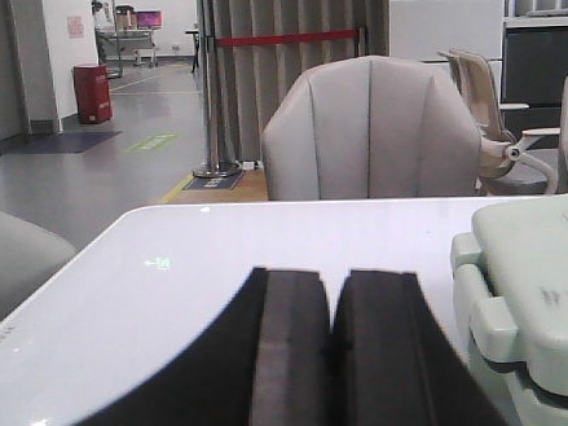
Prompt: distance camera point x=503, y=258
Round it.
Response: 46cm, roughly.

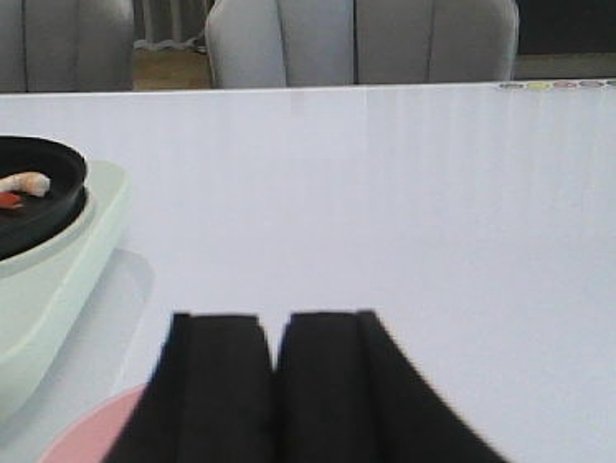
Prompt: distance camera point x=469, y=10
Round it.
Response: 125cm, roughly.

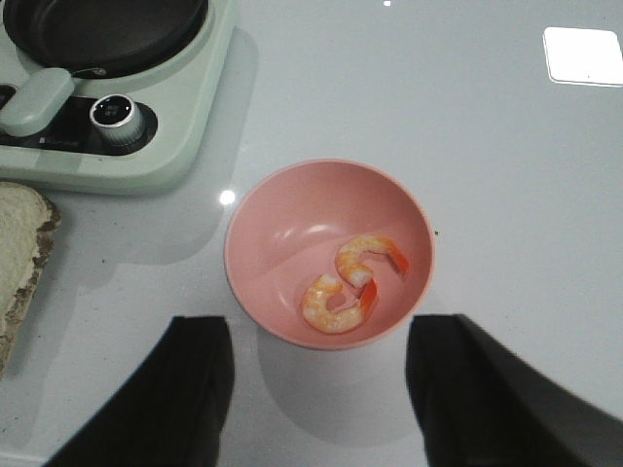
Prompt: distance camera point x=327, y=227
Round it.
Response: 36cm, roughly.

